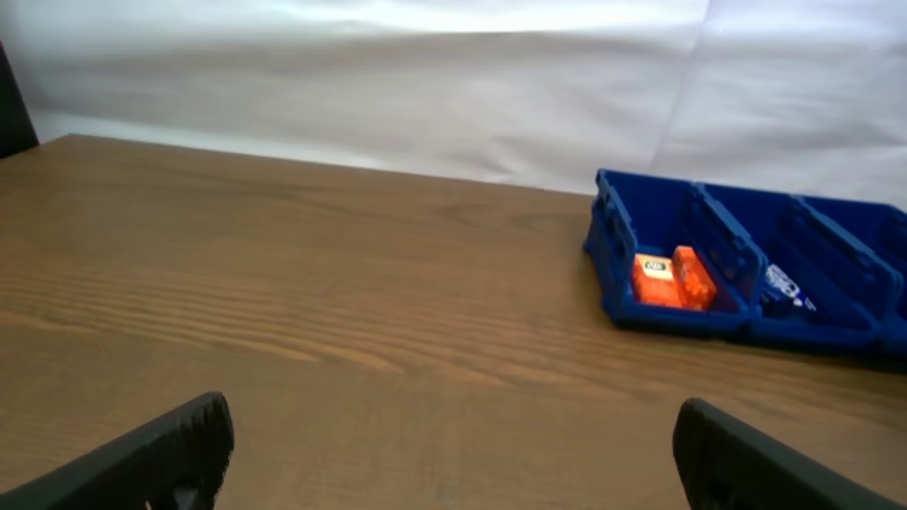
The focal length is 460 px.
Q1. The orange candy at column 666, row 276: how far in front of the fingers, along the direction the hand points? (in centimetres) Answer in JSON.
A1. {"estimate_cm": 28.7}

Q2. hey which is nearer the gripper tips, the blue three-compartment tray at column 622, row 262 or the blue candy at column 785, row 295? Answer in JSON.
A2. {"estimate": "blue three-compartment tray"}

